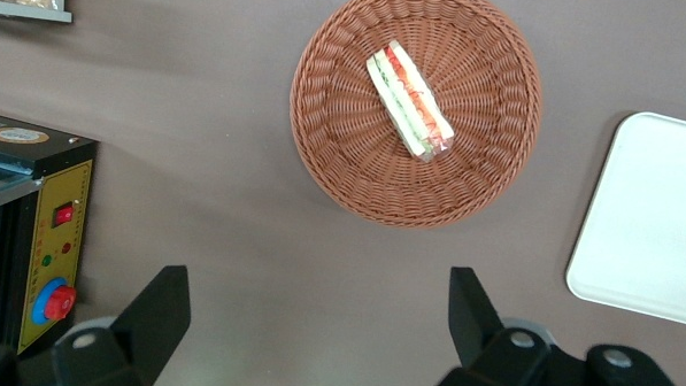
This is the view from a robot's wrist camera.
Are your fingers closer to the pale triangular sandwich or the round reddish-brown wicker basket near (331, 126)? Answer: The pale triangular sandwich
